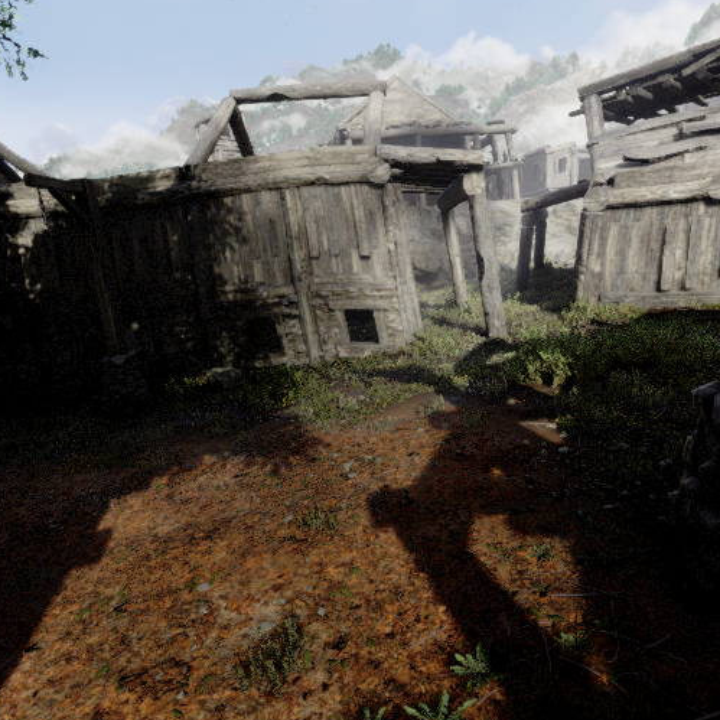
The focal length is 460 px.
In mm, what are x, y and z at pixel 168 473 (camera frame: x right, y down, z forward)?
(-2620, 1549, 6250)

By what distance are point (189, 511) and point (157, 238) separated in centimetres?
825

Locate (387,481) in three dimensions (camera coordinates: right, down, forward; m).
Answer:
(0.30, 1.35, 5.15)

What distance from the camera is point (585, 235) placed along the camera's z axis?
11.6 metres

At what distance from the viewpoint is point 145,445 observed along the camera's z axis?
7624 mm

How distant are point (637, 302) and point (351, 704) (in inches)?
469

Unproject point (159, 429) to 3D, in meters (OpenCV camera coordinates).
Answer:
(-3.66, 1.26, 8.35)

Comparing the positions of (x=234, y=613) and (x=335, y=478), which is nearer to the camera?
(x=234, y=613)

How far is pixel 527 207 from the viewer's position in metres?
16.4

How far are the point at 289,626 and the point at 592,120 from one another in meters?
15.5

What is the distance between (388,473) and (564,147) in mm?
35768

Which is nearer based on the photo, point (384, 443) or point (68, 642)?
point (68, 642)

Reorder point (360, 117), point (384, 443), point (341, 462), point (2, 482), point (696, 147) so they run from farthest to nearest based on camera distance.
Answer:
1. point (360, 117)
2. point (696, 147)
3. point (2, 482)
4. point (384, 443)
5. point (341, 462)

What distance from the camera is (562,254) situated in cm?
2615

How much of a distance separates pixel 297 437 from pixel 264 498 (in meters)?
1.77

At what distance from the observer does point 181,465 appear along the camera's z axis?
651 centimetres

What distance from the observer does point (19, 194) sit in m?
11.1

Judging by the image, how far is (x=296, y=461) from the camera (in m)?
6.07

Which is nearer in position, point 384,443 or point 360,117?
point 384,443

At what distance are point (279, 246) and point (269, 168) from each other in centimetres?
179

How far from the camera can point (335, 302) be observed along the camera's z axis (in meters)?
11.2

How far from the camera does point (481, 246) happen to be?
35.5 ft

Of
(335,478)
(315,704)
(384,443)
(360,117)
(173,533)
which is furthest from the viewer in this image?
(360,117)
